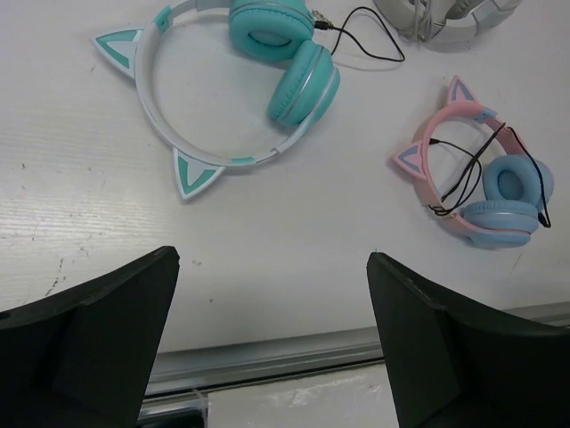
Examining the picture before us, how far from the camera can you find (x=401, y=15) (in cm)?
45.6

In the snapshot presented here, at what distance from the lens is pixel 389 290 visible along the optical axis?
0.117 meters

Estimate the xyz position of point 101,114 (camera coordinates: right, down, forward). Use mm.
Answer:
(-174, -97, 328)

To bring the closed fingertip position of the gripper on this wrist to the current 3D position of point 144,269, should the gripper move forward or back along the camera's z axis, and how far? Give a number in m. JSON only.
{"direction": "back", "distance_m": 0.033}

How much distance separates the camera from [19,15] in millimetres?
311

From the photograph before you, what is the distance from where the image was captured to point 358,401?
394 mm

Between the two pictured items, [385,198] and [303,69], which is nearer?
[303,69]

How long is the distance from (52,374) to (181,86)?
340 millimetres

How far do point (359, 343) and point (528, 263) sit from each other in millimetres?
324

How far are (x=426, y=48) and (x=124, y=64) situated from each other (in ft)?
1.337

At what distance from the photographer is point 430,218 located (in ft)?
1.534

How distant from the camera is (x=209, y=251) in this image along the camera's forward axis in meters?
0.354

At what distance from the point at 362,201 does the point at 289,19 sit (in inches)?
8.48

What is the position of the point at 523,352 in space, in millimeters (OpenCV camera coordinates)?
(36, 20, 52)

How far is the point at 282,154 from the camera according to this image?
39.5 centimetres

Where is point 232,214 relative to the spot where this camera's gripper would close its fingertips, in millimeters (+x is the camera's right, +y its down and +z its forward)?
(-48, -20, 217)

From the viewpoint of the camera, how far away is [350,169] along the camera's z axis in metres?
0.428

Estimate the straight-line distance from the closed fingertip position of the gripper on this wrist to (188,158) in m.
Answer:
0.220

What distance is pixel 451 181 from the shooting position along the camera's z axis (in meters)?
0.488

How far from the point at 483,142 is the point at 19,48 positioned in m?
0.577

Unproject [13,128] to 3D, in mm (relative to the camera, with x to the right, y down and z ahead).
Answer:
(-236, -77, 301)

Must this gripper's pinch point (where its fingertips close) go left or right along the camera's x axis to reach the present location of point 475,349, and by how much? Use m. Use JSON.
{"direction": "right", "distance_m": 0.042}

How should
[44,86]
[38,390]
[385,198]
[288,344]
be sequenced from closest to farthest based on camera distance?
[38,390]
[44,86]
[288,344]
[385,198]

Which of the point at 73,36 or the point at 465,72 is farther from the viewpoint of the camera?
the point at 465,72

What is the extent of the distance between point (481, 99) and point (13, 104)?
0.592m

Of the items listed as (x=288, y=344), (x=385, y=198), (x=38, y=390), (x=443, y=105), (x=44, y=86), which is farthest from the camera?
(x=443, y=105)

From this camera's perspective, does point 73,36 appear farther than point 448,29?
No
